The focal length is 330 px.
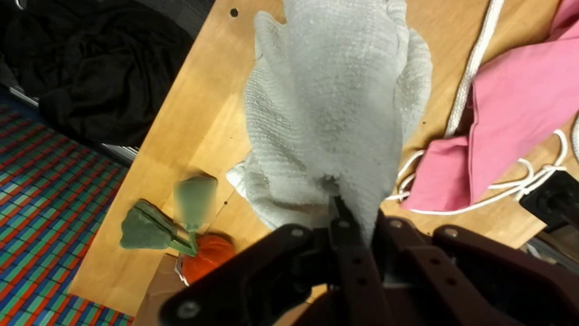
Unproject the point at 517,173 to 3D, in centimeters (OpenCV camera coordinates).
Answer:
(33.5, 1.2, 49.0)

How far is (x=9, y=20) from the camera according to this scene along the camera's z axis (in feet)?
3.662

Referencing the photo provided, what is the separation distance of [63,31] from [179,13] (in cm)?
40.8

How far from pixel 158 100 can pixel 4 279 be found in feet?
2.438

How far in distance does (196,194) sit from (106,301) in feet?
1.073

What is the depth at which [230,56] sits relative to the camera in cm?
40.6

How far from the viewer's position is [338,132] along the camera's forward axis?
14.5 cm

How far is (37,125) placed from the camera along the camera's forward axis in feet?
3.859

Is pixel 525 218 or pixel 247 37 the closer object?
pixel 247 37

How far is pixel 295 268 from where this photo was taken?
0.119 m

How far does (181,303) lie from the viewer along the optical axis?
0.086m

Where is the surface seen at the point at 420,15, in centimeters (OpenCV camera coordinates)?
(15.0, -17.5, 38.8)

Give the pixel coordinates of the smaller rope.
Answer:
(534,178)

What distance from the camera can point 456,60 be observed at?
1.353 feet

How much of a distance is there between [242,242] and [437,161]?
0.322 m

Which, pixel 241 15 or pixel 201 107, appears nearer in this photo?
pixel 241 15

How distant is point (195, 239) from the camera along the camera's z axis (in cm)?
48.6
